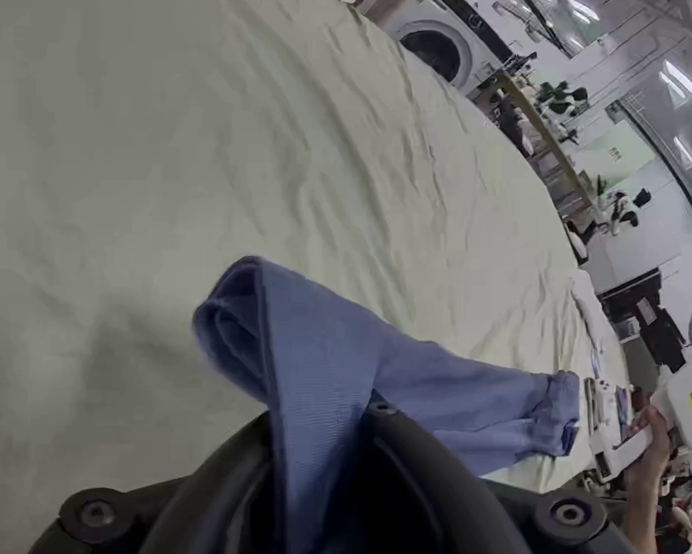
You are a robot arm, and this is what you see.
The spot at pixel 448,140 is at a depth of 557 millimetres.
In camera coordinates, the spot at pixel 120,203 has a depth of 155 millimetres.
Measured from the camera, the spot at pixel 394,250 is 314 millimetres away.
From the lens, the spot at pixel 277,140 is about 258 millimetres away.
